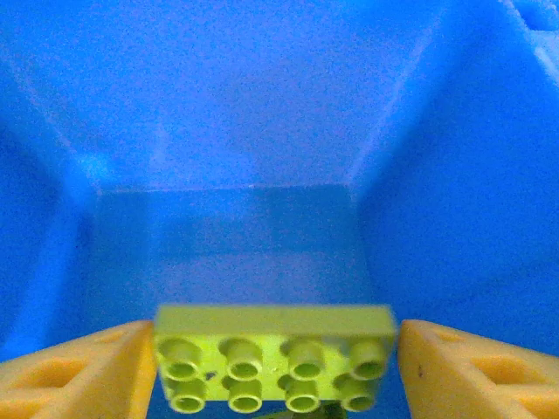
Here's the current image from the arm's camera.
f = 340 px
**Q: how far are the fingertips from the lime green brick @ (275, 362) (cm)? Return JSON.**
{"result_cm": 0.7}

